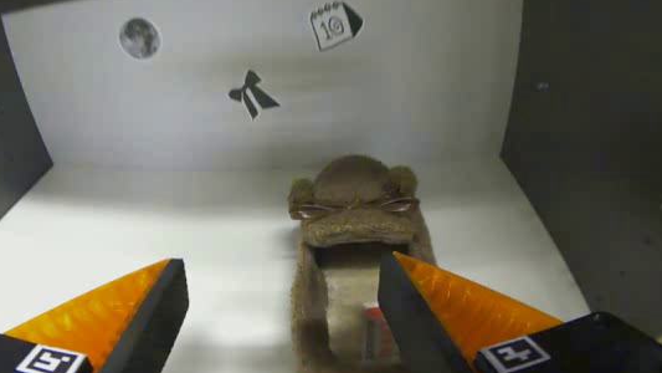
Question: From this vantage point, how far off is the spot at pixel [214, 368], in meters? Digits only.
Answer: 0.222

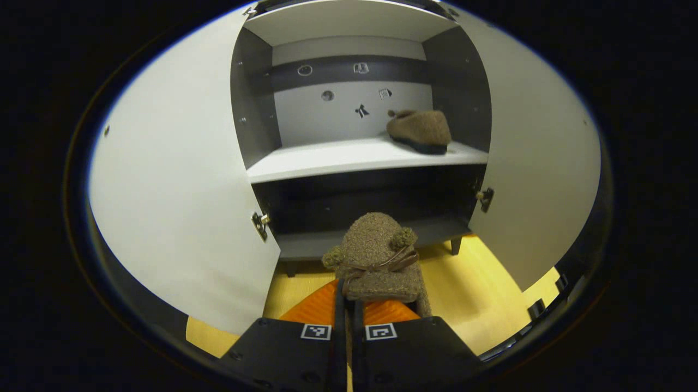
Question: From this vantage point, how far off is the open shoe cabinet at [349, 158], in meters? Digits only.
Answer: 0.295

